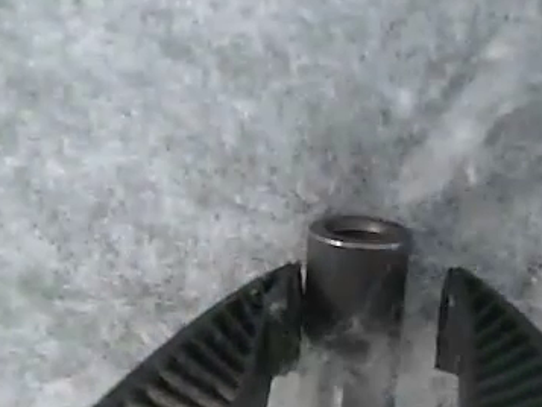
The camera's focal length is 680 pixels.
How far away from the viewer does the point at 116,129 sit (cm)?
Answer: 12.9 cm, roughly.
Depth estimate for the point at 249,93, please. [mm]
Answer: The camera is 124 mm from the point at 249,93.
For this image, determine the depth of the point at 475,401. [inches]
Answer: Roughly 3.6 in from the viewpoint.
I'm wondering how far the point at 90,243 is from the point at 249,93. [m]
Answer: Approximately 0.041 m.
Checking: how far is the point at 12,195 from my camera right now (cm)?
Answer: I'd say 13.3 cm.
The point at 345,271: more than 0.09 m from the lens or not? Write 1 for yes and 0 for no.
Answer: 1
